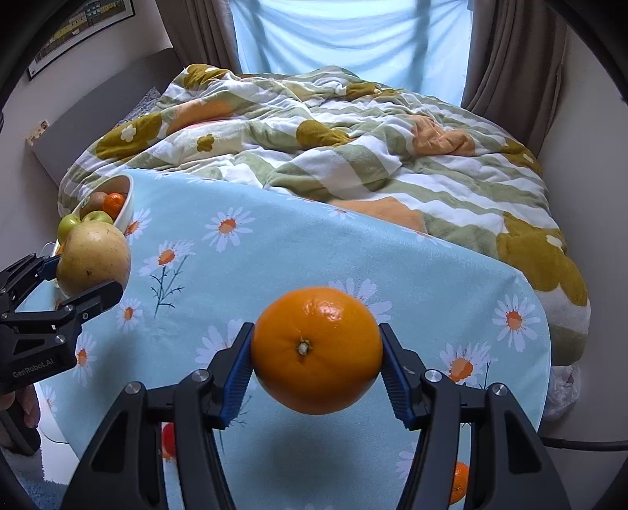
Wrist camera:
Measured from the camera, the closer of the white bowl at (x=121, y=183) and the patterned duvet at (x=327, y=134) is the white bowl.
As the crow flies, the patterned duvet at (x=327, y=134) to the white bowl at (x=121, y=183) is 47.7 centimeters.
